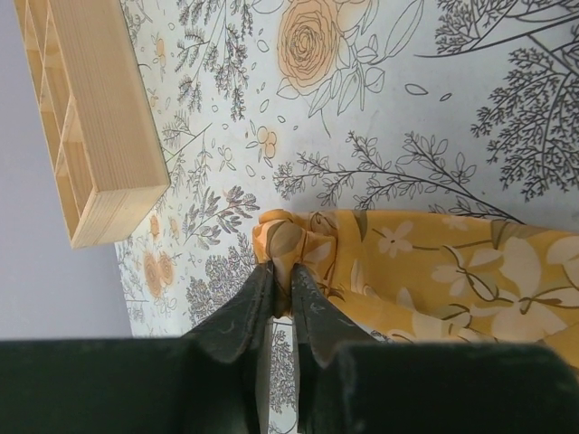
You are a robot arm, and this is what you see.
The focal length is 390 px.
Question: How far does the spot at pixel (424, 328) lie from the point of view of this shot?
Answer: I'd say 13.0 cm.

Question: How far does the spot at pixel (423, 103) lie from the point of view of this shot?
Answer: I'd say 12.7 cm.

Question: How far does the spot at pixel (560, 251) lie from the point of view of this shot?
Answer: I'd say 9.9 cm.

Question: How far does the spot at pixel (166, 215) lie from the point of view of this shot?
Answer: I'd say 31.7 cm.

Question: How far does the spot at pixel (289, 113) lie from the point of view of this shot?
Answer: I'd say 17.9 cm.

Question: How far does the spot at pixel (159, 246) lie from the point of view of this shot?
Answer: I'd say 34.1 cm.

